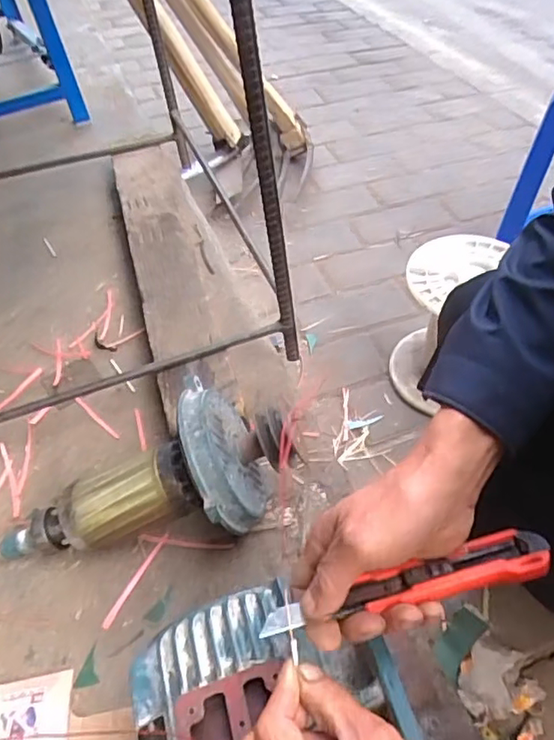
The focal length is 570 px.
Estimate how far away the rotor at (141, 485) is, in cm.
61.1
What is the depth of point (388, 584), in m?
0.36
